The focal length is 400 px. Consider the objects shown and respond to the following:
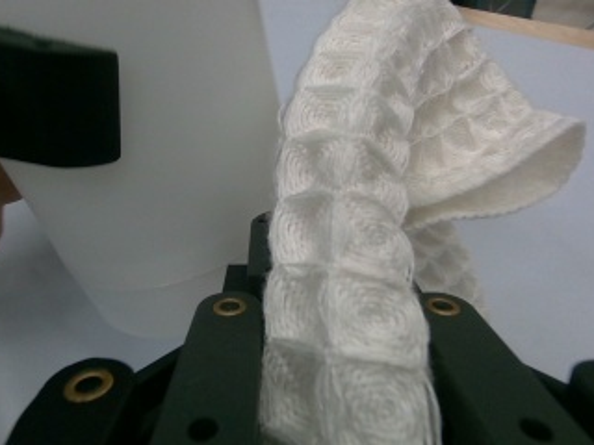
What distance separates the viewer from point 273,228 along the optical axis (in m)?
0.08

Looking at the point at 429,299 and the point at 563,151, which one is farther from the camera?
the point at 563,151

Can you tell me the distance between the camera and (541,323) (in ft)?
0.55

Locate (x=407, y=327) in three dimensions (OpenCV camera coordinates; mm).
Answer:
(18, 17, 65)

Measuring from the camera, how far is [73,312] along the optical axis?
192mm

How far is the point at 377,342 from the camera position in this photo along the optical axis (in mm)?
63

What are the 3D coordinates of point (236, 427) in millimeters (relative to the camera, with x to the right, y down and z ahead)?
(-8, 26, 51)

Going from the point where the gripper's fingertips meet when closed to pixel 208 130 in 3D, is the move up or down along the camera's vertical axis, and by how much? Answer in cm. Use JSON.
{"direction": "up", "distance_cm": 3.5}

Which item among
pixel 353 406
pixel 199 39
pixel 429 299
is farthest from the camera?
pixel 199 39

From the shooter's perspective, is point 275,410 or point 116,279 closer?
point 275,410

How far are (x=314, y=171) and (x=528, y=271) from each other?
0.15 m

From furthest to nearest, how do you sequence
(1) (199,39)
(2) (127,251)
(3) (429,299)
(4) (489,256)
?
(4) (489,256), (2) (127,251), (1) (199,39), (3) (429,299)

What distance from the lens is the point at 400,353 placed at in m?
0.06

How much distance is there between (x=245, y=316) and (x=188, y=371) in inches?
0.66

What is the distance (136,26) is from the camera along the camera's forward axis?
0.10 m

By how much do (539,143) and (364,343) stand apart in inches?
3.25

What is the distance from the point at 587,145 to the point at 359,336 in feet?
0.81

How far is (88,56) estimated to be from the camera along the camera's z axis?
0.10m

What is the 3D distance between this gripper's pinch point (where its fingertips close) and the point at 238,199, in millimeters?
38

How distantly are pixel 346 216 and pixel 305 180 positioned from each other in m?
0.01

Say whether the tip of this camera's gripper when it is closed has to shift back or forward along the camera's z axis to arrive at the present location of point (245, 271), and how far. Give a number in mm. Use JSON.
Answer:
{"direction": "back", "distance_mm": 20}

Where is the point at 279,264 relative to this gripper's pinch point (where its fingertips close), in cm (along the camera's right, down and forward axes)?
(-0.7, 0.1, -3.9)

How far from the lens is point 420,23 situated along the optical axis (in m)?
0.10

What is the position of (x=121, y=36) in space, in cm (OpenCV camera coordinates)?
(-4.6, -4.9, 10.3)

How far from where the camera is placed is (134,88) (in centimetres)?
11.0

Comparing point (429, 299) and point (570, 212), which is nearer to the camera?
point (429, 299)
